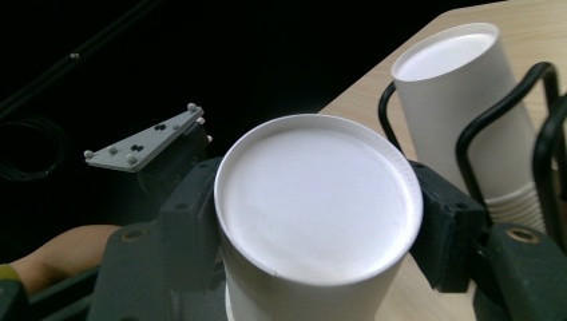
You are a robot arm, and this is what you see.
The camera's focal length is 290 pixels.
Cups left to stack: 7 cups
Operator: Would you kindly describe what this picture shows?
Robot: A gripper holds an upside-down white paper cup near a light wooden table, with more cups in a black wire holder and part of a person's arm at the left.
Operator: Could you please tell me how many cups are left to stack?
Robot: 7 cups
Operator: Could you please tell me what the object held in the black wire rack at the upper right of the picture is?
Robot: It is a stack of white paper cups, placed upside down.
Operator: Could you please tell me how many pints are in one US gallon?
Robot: 8 pints
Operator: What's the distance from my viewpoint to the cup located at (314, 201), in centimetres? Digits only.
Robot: 8.1
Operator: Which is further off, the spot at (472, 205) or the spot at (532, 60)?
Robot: spot at (532, 60)
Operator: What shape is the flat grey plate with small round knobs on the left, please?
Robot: Roughly triangular
